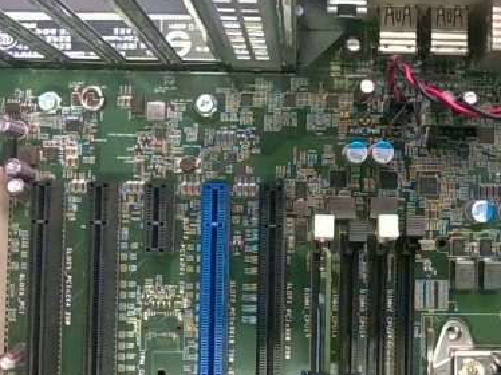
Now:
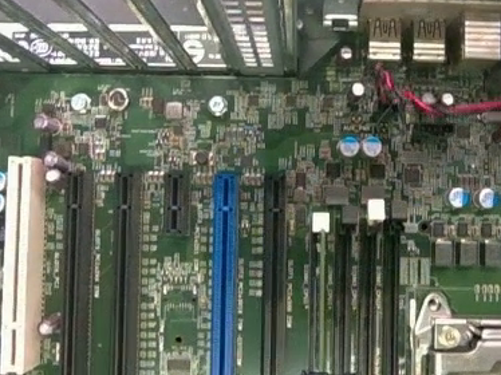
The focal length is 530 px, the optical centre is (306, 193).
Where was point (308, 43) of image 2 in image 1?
[309, 34]
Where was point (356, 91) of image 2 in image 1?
[365, 89]
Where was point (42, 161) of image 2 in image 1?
[3, 169]
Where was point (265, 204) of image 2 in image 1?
[261, 218]
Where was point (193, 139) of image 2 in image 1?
[178, 144]
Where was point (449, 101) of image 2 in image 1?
[471, 99]
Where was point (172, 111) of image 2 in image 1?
[153, 112]
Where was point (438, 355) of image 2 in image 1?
out of view
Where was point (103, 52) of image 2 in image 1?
[76, 45]
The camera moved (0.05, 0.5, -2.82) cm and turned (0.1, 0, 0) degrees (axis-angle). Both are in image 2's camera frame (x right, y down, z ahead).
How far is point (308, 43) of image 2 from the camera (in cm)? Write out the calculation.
In image 1: (309, 34)
Lens distortion: small
With the camera's turn undone = (309, 34) rotated by (-0.1, 0, 0) degrees = (309, 35)
Parallax in y = 35 − 43 = -8 px, too small to triangulate
Depth by eye ≈ 22.3 cm
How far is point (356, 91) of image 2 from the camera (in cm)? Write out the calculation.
In image 1: (365, 89)
Lens distortion: small
With the camera's turn undone = (365, 89) rotated by (-0.1, 0, 0) degrees = (365, 90)
Parallax in x = 365 − 356 = 9 px, too small to triangulate
Depth by eye ≈ 21.3 cm
